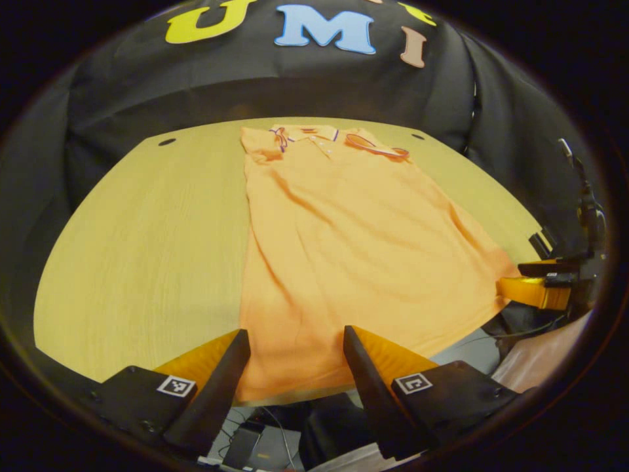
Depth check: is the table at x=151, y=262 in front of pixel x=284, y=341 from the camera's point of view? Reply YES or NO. NO.
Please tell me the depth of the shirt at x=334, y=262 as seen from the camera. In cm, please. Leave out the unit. 20.5
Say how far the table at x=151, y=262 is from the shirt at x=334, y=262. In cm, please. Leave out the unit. 20.3
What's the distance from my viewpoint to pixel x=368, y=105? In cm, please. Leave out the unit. 67.7
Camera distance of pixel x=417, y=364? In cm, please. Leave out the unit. 8.1
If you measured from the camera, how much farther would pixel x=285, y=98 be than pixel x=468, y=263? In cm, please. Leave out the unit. 37.4
